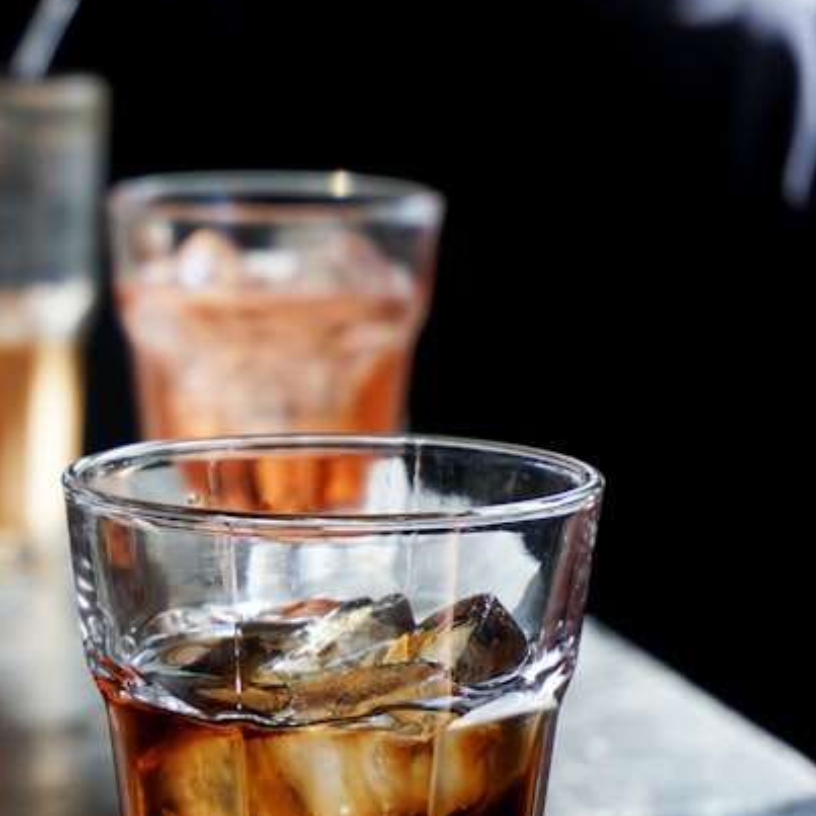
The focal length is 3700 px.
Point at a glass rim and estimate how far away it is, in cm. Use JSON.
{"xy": [260, 446], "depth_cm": 66.0}
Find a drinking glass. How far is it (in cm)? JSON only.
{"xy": [272, 296], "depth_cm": 93.2}
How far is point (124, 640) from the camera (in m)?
0.640
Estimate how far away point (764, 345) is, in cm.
127.7
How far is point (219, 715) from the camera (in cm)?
63.0
